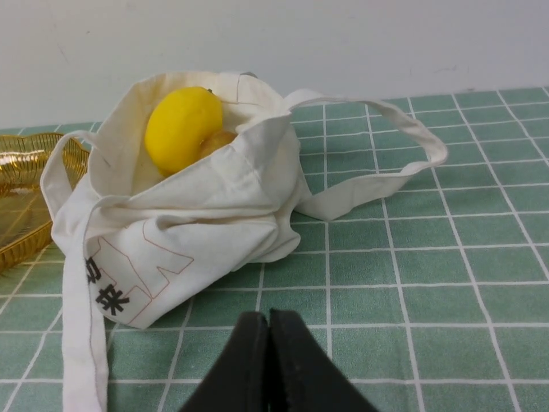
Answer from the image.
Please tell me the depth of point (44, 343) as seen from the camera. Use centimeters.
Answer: 33.5 centimeters.
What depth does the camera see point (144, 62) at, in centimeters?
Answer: 61.7 centimeters.
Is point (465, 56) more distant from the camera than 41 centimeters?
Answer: Yes.
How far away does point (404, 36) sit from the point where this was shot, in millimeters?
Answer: 580 millimeters.
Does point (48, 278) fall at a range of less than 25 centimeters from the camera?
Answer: No.
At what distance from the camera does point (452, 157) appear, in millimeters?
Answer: 491 millimeters.
